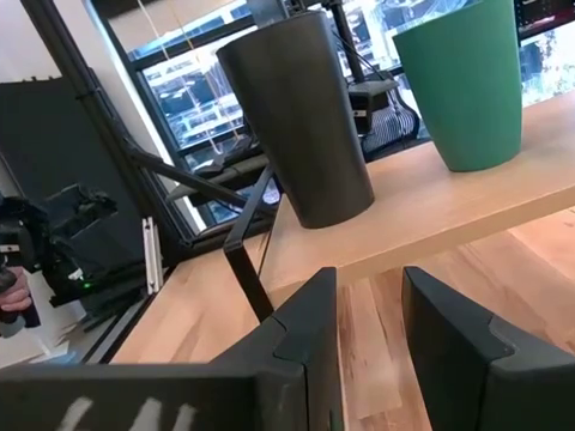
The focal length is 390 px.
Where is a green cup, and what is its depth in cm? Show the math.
Pixel: (458, 52)
Endpoints: (420, 108), (518, 71)
Size in pixels = sqrt((518 - 420)**2 + (108 - 71)**2) = 105 px
True size ~ 6.5 cm
Depth = focal length * true size / size in pixels = 390 * 6.5 / 105 = 24.1 cm
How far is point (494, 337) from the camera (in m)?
0.067
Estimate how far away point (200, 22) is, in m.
3.362
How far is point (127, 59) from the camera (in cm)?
342.1
